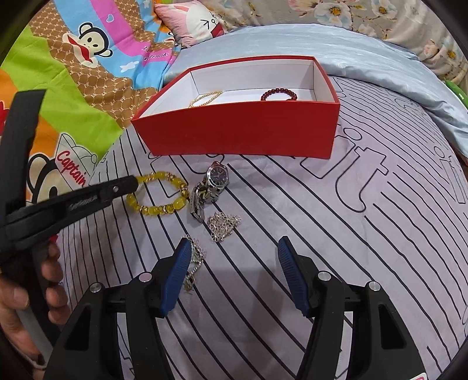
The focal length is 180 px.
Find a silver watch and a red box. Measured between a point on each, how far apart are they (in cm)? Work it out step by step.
Silver watch: at (207, 191), depth ≈ 16.8 cm
Red box: at (237, 123), depth ≈ 15.8 cm
Offset across the image ≈ 6.9 cm
Depth offset = 16.8 - 15.8 = 1.0 cm
Total distance = sqrt(offset across the image^2 + depth offset^2) = sqrt(6.9^2 + 1.0^2) = 7.0 cm
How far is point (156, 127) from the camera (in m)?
0.18
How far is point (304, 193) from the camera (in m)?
0.15
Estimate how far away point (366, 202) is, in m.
0.14
